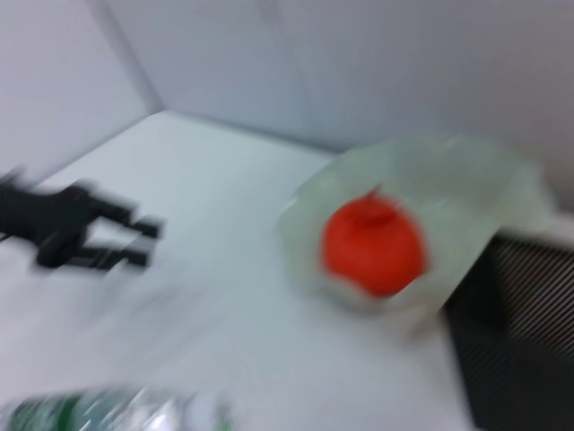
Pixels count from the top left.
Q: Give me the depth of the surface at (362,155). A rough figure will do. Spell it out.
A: Five hundred twenty-six millimetres.
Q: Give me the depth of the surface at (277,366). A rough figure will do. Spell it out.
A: Four hundred twenty-three millimetres.
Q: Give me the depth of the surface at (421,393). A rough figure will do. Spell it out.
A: Three hundred sixty-seven millimetres.
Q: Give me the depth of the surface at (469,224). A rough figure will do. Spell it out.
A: Four hundred eighty millimetres.
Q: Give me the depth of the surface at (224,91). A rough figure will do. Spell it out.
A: Seven hundred fifty-six millimetres.
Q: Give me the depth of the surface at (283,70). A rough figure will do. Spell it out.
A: Six hundred thirty-three millimetres.
